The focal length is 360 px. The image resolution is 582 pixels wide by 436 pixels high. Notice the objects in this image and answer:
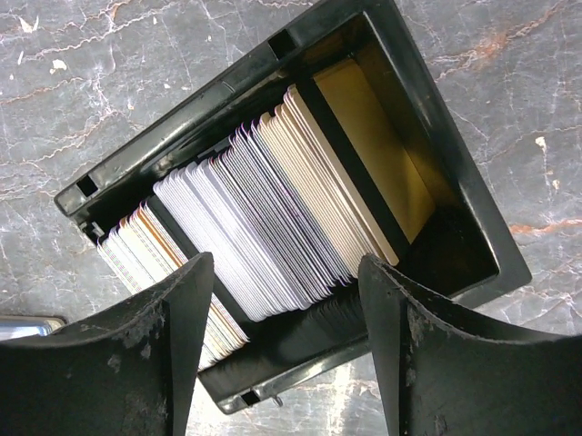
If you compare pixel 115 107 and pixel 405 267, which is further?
pixel 115 107

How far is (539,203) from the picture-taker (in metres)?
0.19

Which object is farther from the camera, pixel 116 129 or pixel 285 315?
pixel 116 129

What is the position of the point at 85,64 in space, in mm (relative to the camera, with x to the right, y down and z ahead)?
(-115, -87, 199)

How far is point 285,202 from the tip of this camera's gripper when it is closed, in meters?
0.03

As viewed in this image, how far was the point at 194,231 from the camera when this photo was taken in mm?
166

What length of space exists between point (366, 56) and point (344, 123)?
0.091 feet

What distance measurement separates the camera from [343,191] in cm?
15.4

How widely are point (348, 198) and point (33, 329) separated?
24.7 centimetres

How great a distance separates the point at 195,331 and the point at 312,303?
0.07 meters

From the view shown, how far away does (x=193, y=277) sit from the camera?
0.12m

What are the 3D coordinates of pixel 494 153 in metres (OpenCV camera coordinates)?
(0.109, -0.035, 0.188)

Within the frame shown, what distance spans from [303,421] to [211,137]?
8.58 inches

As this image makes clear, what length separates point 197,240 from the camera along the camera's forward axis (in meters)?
0.17

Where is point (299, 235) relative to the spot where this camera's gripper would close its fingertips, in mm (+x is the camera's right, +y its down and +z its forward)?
(7, -10, 13)

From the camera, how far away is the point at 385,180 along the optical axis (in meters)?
0.16

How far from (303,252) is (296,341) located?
4.2 cm

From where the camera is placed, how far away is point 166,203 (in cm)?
16.4

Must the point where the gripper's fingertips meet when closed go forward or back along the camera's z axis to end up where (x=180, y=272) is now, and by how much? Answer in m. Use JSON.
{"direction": "back", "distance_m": 0.029}

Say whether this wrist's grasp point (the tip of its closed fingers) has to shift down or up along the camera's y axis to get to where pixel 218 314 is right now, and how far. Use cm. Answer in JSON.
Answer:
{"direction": "down", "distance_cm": 2.9}

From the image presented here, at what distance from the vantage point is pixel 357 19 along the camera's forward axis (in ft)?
0.36

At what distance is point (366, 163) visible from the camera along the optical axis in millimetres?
155

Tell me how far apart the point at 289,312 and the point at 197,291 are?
0.07m

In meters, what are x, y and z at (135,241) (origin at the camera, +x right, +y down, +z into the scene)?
(-0.073, 0.010, 0.168)

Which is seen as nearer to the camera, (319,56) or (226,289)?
(319,56)

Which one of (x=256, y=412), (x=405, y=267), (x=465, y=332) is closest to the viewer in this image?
(x=465, y=332)

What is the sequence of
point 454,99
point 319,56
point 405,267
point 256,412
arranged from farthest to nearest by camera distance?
point 256,412 > point 454,99 > point 405,267 > point 319,56
